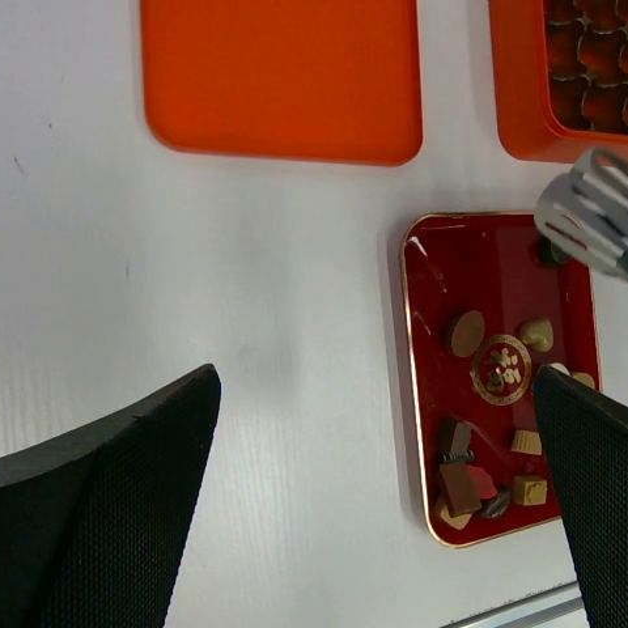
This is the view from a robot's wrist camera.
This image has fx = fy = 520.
Q1. To centre the brown block at (530, 487) in the next shot, should the wrist yaw right or left?
A1. Right

Q2. Starting from the centre of the picture, which direction leads toward the tray at (469, 261), left or right?
A2. Right

